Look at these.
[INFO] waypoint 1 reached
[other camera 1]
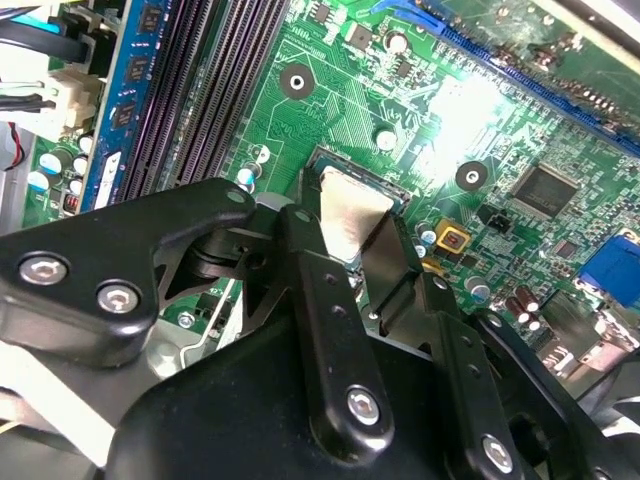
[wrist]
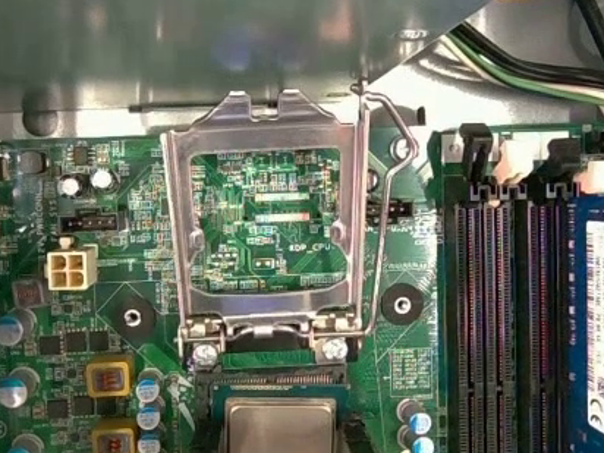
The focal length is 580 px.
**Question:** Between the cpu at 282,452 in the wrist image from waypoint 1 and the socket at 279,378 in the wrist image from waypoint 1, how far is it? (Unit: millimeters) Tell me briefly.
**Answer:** That's roughly 19 millimeters.

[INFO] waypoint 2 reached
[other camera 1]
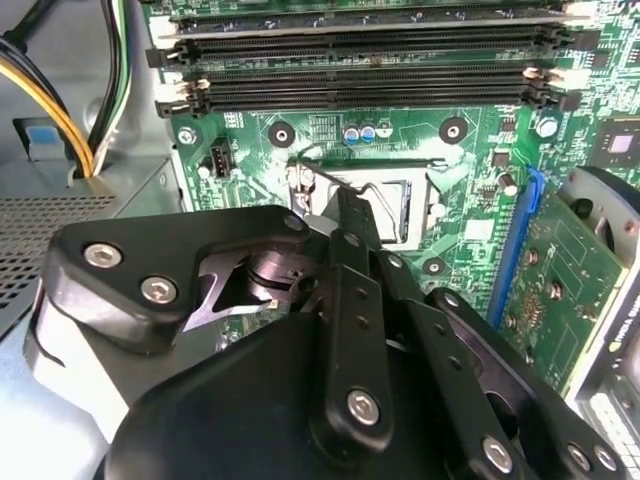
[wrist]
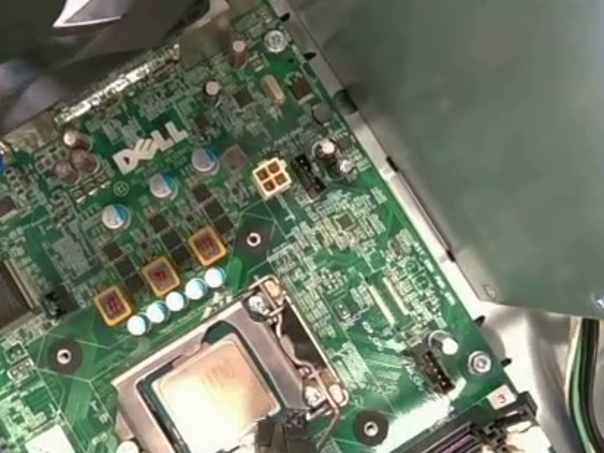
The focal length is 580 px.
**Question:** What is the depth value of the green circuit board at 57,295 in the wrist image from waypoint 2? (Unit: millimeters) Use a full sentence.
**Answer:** The camera is 190 millimeters from the green circuit board at 57,295 in the wrist image from waypoint 2.

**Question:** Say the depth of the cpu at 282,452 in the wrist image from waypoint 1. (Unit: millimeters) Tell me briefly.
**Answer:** Depth: 157 millimeters.

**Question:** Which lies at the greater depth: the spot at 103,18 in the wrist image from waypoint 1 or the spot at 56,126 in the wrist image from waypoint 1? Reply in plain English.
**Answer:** The spot at 56,126 in the wrist image from waypoint 1, I'd say.

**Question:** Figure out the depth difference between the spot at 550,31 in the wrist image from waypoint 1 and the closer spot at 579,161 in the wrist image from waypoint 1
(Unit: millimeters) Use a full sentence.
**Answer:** The spot at 550,31 in the wrist image from waypoint 1 sits 26 millimeters further back.

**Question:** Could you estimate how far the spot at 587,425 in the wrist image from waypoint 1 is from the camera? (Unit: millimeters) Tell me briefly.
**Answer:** About 163 millimeters from the camera.

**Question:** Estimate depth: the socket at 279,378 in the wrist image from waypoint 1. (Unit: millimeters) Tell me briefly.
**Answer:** Maybe 162 millimeters.

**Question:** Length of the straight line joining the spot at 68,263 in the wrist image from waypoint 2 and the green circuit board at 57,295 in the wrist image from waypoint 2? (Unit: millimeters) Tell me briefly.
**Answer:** Estimated: 11 millimeters.

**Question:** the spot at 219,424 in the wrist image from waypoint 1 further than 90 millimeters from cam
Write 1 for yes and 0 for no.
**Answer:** 1

